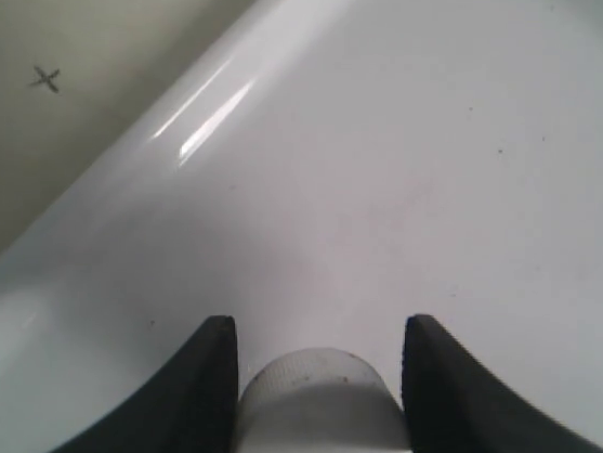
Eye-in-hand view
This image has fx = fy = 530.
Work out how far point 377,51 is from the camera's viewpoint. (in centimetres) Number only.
16.6
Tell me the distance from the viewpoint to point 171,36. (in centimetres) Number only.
16.5
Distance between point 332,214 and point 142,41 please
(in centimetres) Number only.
7.9
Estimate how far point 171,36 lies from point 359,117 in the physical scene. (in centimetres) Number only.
6.3
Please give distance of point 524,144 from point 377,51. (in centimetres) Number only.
5.5
